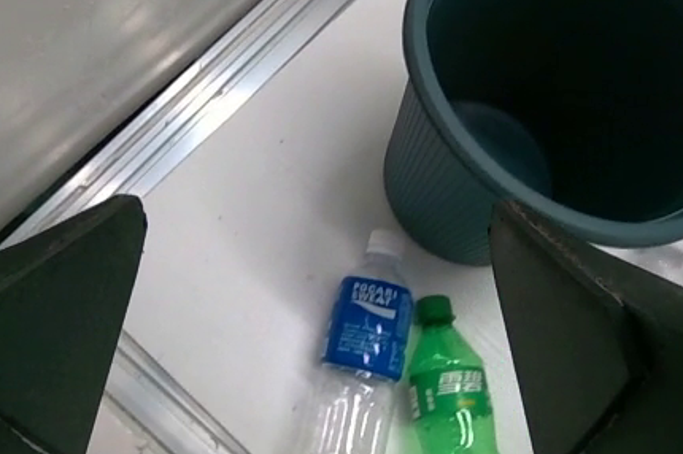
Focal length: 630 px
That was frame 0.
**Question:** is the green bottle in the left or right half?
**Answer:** Right.

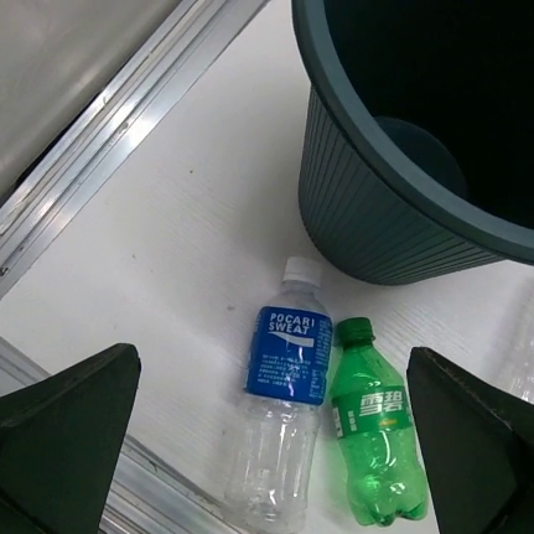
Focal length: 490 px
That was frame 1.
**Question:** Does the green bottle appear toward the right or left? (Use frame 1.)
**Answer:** Right.

